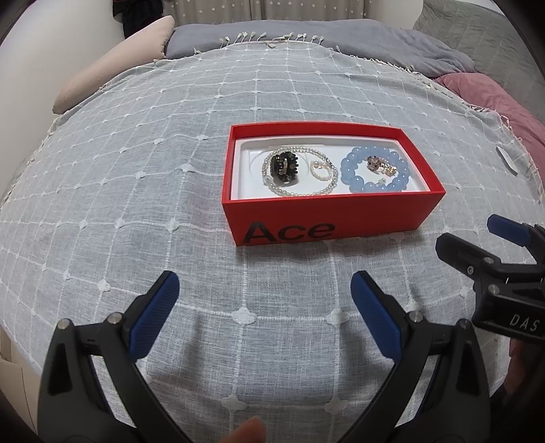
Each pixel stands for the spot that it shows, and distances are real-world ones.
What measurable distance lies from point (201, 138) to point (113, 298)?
21.8cm

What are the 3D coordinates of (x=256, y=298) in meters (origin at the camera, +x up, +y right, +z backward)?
(-0.062, -0.005, -0.148)

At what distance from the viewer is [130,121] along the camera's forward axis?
1.053ft

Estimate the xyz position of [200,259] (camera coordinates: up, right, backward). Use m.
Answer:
(-0.037, -0.052, -0.166)

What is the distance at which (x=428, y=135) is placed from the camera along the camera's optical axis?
264mm

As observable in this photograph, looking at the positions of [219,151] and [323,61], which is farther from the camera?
[323,61]

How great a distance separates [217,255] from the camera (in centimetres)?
16.7

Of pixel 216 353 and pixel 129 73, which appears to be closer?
pixel 216 353

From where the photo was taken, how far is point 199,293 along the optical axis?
15.1 cm

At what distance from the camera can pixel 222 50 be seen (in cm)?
54.8

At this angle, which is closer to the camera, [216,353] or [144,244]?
[216,353]

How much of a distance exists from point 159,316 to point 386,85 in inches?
22.42

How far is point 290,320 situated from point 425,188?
0.160 metres

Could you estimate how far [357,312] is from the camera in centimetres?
13.5

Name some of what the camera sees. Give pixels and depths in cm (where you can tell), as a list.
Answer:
- red box (327, 218): 14.3 cm
- bed (170, 191): 20.6 cm
- pearl strand (307, 191)
- blue bead bracelet (354, 170)

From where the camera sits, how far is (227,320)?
0.457ft

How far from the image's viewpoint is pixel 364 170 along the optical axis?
0.165m

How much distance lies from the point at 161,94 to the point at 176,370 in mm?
497
